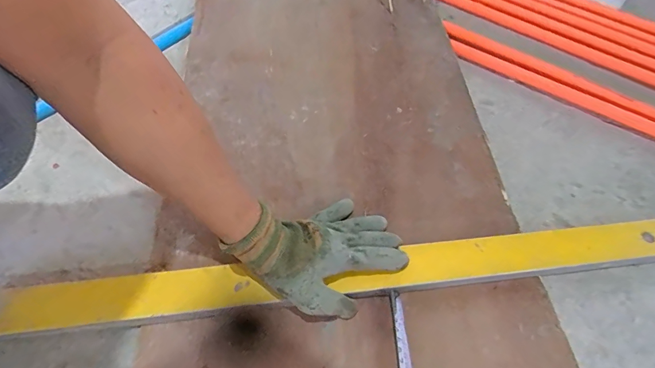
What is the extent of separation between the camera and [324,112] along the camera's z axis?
572 mm

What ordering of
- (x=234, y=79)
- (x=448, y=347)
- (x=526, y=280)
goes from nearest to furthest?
(x=448, y=347) → (x=526, y=280) → (x=234, y=79)

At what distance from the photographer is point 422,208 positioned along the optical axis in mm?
491

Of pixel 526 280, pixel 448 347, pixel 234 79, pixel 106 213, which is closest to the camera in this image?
pixel 448 347

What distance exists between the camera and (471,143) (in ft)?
1.780

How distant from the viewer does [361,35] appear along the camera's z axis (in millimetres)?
674

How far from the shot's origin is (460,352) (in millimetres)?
386

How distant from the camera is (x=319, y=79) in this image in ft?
2.026

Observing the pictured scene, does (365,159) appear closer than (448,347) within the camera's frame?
No

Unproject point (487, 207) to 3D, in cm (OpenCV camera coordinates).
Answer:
(21.4, 3.1, 48.4)

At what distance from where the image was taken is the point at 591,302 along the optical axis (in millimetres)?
423

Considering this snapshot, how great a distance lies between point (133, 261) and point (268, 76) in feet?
1.126

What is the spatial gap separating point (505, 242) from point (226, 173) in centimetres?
33.1

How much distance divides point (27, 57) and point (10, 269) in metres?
0.328

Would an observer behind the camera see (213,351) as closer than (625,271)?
Yes

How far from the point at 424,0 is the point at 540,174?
1.390ft

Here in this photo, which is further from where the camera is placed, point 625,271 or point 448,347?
point 625,271

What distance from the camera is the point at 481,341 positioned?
39.1 cm

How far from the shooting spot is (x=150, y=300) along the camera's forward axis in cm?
39.8

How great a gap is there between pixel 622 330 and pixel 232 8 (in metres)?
0.781

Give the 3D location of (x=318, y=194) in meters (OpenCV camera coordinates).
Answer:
(-0.012, 0.013, 0.502)

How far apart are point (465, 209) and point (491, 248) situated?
67 millimetres

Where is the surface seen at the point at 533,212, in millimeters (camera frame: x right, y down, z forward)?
(276, 38, 483)
